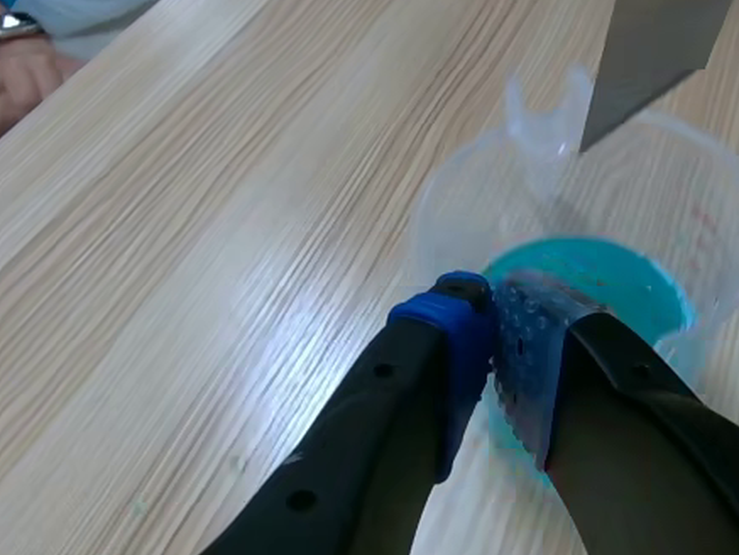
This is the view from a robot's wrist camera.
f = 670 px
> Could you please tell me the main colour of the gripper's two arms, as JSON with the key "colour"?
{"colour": "black"}
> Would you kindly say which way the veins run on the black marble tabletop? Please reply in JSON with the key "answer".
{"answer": "The tabletop is not black marble; it has a light wood-grain surface, and the grain runs diagonally across the photo."}
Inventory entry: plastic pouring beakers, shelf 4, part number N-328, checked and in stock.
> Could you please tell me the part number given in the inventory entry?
The part number is N-328.
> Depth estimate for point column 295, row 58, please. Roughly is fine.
39 centimeters from the camera.
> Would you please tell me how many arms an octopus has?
Eight arms
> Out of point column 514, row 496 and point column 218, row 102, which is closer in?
Should be point column 514, row 496.
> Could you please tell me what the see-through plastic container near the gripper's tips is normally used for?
It is normally used for holding or pouring liquids.
